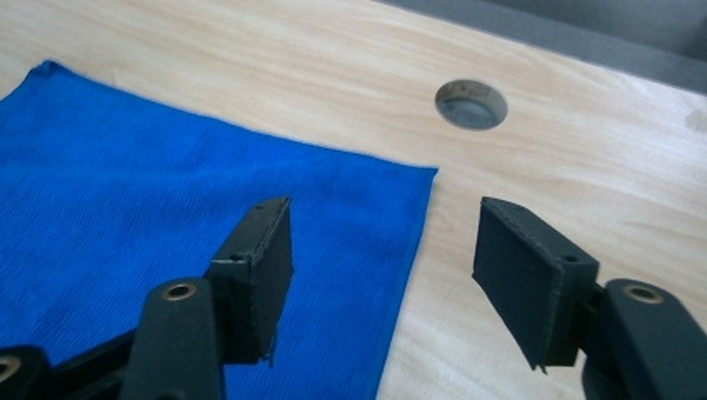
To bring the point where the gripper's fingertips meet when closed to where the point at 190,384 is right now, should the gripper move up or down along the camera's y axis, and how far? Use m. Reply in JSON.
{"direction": "down", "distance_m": 0.018}

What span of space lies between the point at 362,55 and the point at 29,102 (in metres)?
0.235

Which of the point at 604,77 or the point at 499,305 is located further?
the point at 604,77

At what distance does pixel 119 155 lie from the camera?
0.224 m

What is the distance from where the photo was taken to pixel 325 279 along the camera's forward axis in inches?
7.19

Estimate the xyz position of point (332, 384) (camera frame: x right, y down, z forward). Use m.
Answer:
(-0.009, 0.081, 0.157)

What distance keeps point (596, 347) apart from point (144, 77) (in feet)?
1.000

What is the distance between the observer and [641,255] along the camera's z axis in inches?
7.55

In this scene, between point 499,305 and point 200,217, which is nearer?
point 499,305

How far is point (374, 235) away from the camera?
194 mm

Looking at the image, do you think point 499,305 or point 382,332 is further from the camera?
point 382,332

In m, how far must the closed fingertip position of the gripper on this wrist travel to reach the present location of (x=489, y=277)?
0.035

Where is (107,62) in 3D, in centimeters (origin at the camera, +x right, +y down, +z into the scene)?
(-18.7, -10.5, 27.4)

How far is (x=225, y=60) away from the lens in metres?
0.274

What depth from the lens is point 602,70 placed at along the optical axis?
27.0cm

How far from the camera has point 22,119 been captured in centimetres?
23.8

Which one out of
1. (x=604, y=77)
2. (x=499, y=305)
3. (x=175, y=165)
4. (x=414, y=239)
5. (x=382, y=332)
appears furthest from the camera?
(x=604, y=77)

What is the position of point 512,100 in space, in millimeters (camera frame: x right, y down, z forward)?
(112, -69, 253)

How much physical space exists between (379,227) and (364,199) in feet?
0.064

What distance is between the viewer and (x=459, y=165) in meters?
0.223

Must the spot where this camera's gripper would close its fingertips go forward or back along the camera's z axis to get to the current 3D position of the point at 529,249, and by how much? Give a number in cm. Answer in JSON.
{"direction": "back", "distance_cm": 3.5}

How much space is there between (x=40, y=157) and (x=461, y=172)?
0.849 ft

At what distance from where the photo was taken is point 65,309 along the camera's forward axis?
171 mm

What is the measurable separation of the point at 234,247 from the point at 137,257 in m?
0.144

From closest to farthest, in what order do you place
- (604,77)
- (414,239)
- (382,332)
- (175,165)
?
(382,332)
(414,239)
(175,165)
(604,77)

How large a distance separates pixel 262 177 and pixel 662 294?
181 millimetres

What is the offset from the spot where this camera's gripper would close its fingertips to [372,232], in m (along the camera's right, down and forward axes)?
(0.002, 0.011, 0.083)
